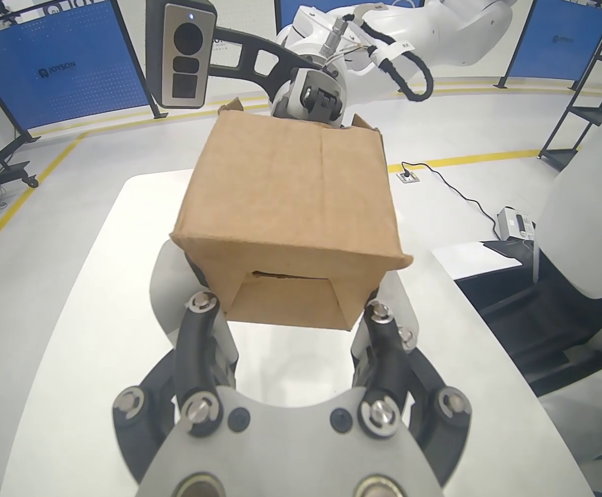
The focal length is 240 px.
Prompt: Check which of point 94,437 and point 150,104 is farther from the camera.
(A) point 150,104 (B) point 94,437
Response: A

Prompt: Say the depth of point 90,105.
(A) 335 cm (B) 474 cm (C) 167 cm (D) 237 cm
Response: D

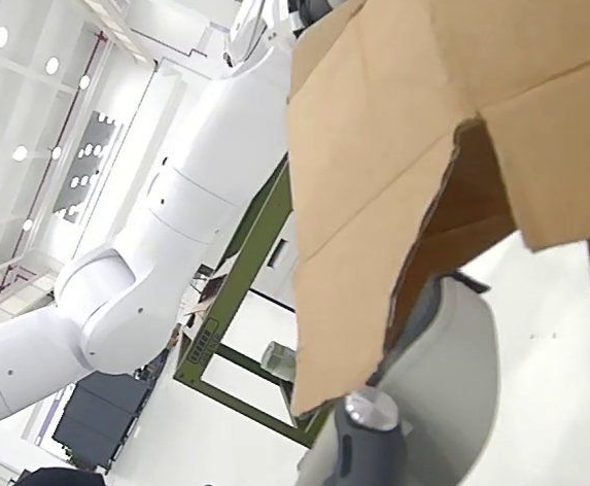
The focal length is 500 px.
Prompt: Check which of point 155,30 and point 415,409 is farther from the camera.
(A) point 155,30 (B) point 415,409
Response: A

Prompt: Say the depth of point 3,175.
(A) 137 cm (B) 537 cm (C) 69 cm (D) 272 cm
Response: B

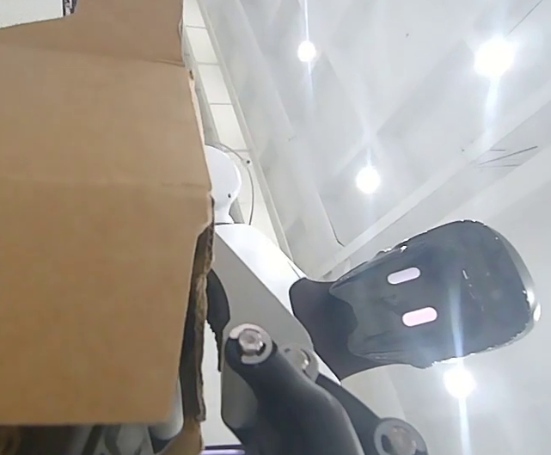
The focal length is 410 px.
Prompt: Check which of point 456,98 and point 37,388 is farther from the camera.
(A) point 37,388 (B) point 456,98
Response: B

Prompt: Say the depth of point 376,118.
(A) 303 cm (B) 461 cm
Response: B

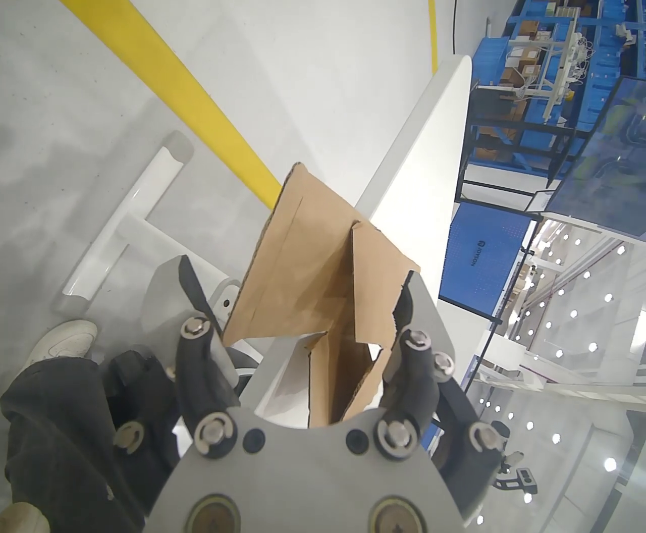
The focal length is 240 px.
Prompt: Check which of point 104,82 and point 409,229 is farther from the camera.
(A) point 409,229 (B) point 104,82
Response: B

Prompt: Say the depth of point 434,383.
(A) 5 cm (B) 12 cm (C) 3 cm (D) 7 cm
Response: D

